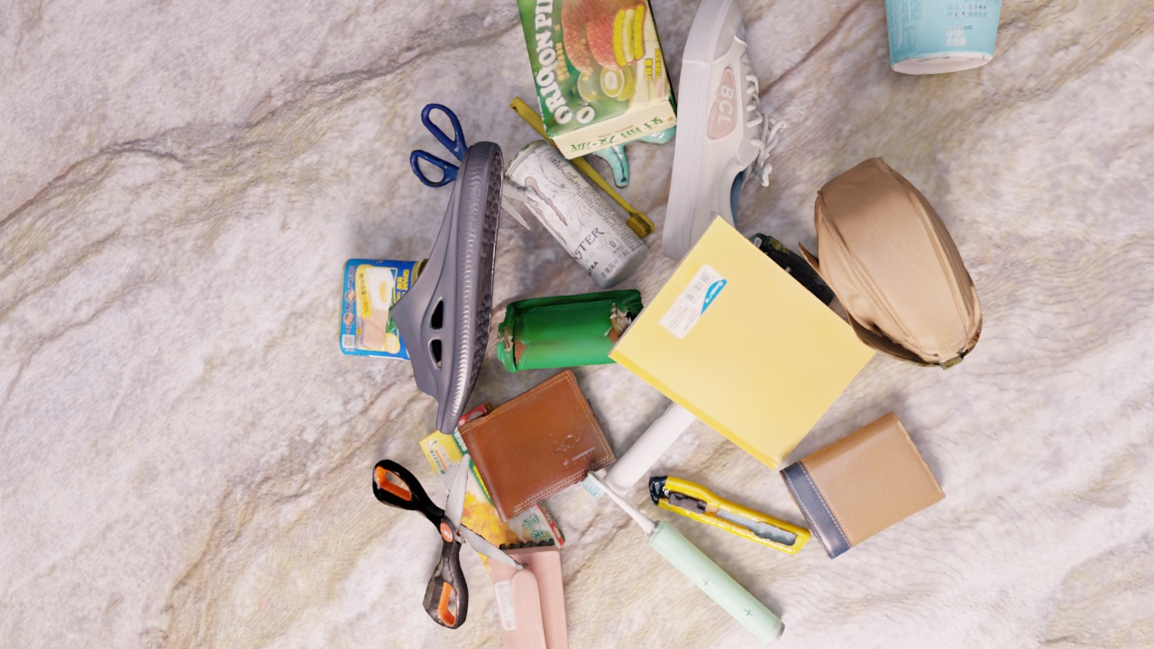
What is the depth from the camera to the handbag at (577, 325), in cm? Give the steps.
Edge pixels: (497, 330), (637, 315)
Physical size across the view: about 12.6 cm
Apparent size = sqrt((637 - 497)^2 + (330 - 315)^2) = 141 px
Focal length: about 830 px
Depth = focal length * physical size / apparent size = 830 * 12.6 / 141 = 74.2 cm
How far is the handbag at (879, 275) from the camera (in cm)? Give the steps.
Edge pixels: (832, 178), (956, 363)
Physical size across the view: about 17.4 cm
Apparent size = sqrt((956 - 832)^2 + (363 - 178)^2) = 223 px
Depth = focal length * physical size / apparent size = 830 * 17.4 / 223 = 64.8 cm
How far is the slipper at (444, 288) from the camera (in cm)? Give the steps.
Edge pixels: (473, 143), (446, 433)
Physical size across the view: about 26.3 cm
Apparent size = sqrt((473 - 446)^2 + (433 - 143)^2) = 291 px
Depth = focal length * physical size / apparent size = 830 * 26.3 / 291 = 75.0 cm
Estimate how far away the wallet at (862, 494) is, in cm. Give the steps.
Edge pixels: (803, 517), (920, 453)
Physical size across the view: about 11.7 cm
Apparent size = sqrt((920 - 803)^2 + (517 - 453)^2) = 133 px
Depth = focal length * physical size / apparent size = 830 * 11.7 / 133 = 73.0 cm
